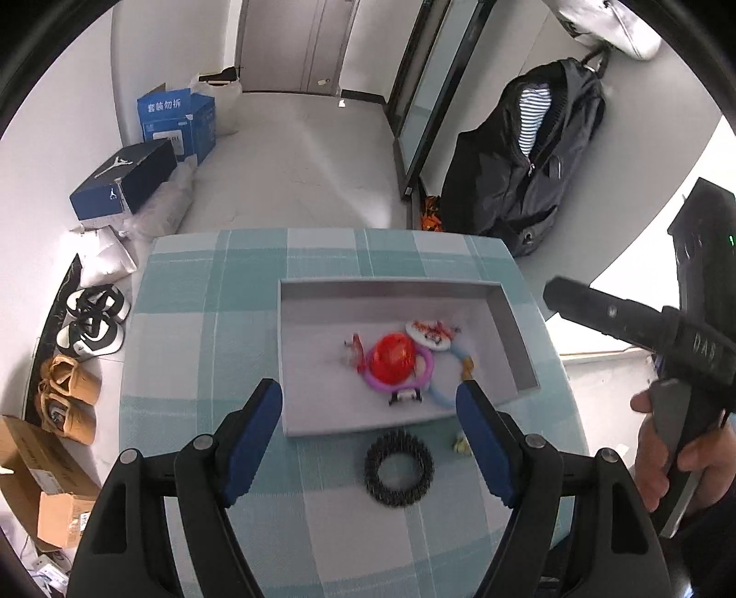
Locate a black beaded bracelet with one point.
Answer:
(399, 469)

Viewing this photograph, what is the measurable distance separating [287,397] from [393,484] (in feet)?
0.336

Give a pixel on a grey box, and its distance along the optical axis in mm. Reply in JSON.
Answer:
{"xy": [391, 288], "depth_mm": 203}

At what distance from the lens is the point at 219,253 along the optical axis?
0.799 ft

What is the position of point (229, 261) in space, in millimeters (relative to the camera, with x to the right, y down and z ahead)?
(-130, -49, 242)

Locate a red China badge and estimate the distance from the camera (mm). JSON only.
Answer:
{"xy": [394, 360], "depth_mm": 212}

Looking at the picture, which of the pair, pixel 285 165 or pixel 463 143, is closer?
pixel 463 143

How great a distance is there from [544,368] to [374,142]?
58.38 inches

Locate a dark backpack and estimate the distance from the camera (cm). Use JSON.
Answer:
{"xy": [524, 169], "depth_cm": 36.2}

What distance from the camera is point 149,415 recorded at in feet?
0.512

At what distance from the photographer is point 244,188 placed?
92.5 cm

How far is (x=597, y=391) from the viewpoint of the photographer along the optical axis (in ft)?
2.710

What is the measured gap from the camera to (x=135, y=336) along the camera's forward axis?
181mm

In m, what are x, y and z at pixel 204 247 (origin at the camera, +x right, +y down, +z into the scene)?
(-0.162, -0.066, 0.243)

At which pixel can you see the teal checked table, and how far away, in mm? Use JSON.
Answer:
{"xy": [206, 322], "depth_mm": 208}

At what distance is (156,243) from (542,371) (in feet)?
1.426

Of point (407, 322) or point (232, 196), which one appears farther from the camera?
point (232, 196)

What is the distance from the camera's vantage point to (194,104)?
29.29 inches

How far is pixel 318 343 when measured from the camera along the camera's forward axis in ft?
0.726

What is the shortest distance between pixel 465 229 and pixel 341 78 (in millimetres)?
2034

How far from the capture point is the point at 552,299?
4.70 inches

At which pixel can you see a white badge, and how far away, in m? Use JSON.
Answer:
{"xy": [430, 333], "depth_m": 0.236}

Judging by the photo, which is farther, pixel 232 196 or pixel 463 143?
pixel 232 196
